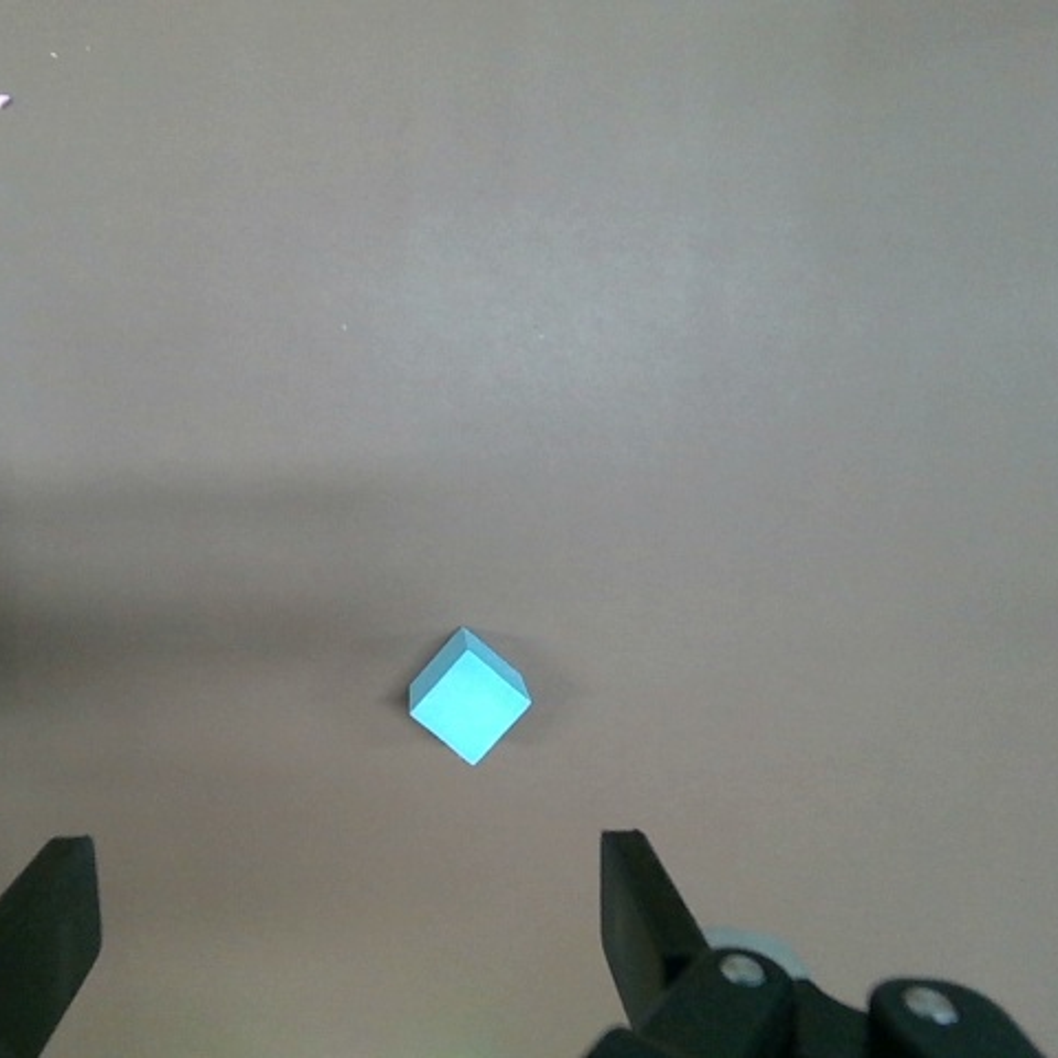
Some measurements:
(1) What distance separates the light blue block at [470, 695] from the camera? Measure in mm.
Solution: 575 mm
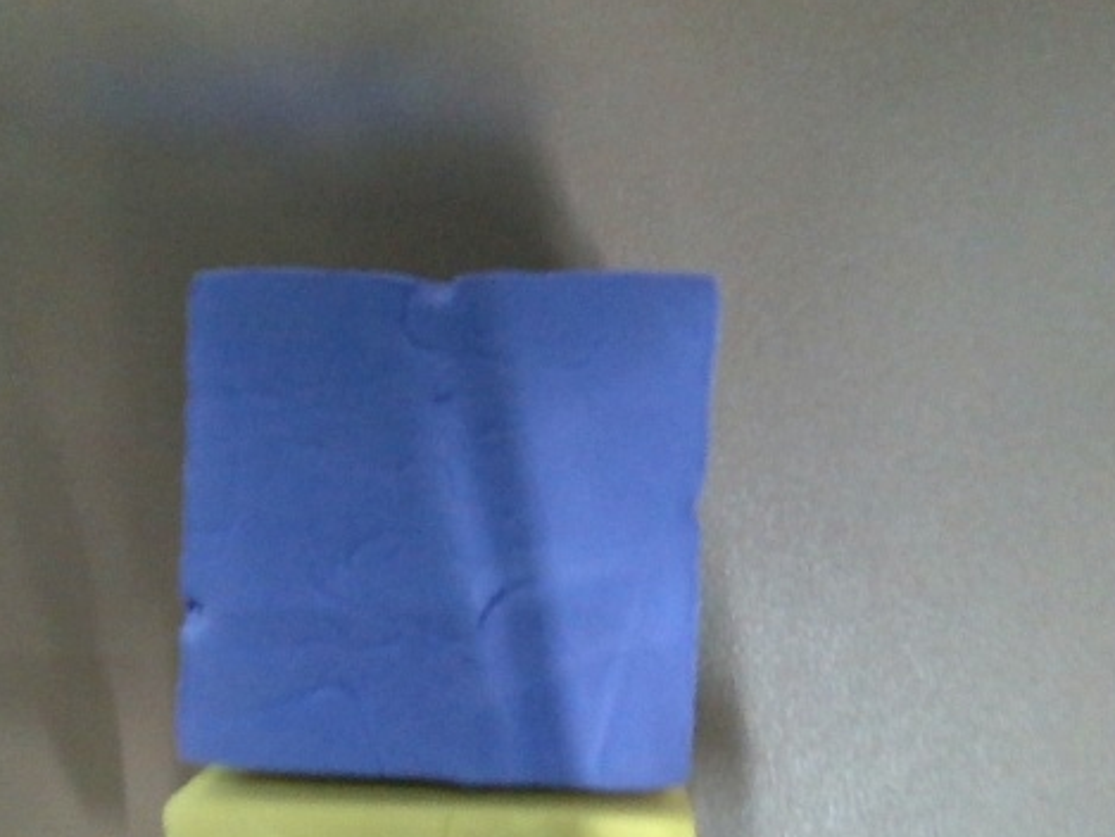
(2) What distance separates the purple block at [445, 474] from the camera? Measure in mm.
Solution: 103 mm
